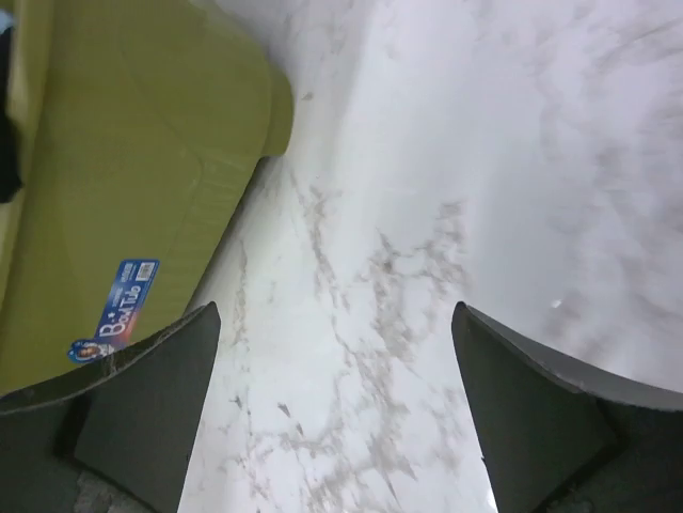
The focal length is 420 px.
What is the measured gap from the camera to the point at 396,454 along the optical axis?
231 millimetres

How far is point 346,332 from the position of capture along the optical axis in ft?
0.867

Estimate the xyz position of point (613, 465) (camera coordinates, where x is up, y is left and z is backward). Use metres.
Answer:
(-0.032, -0.042, -0.063)

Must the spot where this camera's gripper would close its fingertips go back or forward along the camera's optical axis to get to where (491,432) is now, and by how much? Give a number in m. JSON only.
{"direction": "back", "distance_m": 0.035}

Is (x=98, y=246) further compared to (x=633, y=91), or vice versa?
(x=98, y=246)

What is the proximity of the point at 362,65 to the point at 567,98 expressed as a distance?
5.25 inches

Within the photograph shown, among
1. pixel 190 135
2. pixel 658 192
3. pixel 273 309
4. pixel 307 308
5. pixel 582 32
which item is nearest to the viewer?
pixel 658 192

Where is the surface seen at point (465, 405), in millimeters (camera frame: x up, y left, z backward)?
(-73, -62, -204)

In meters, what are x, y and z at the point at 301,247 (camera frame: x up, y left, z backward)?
(0.007, 0.027, -0.301)

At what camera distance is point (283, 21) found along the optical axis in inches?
13.07

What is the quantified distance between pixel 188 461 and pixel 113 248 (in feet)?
0.670

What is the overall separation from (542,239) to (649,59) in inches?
3.08

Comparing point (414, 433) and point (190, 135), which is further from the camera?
point (190, 135)

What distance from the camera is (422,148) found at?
231 millimetres

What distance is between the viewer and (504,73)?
200mm

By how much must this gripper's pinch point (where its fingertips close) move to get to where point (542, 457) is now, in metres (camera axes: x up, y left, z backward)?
(-0.021, -0.044, 0.064)

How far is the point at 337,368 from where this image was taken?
26.8cm

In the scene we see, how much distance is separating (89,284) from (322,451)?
0.647ft

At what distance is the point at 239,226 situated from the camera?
1.188 feet

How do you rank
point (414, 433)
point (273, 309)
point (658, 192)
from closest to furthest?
1. point (658, 192)
2. point (414, 433)
3. point (273, 309)

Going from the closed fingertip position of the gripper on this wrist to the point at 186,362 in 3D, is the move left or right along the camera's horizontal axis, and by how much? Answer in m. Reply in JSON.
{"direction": "left", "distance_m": 0.042}

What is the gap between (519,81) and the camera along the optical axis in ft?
0.637

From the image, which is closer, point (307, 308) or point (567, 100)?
point (567, 100)

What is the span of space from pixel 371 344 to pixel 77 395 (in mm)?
189

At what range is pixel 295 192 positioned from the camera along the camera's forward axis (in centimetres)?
30.9

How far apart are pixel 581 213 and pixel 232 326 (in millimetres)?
282

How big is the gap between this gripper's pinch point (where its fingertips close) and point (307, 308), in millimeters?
145
